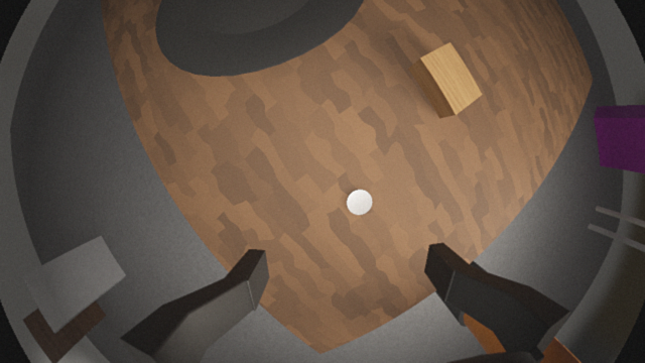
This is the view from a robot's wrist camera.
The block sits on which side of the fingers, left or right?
right
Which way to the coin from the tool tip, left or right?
right
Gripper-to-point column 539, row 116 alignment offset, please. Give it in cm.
right 32.3 centimeters / up 12.6 centimeters
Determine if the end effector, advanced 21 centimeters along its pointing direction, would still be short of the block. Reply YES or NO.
NO
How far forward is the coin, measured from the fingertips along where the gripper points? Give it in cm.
around 10.7 centimeters
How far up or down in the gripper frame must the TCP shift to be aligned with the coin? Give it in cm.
up 0.4 centimeters
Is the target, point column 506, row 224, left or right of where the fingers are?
right
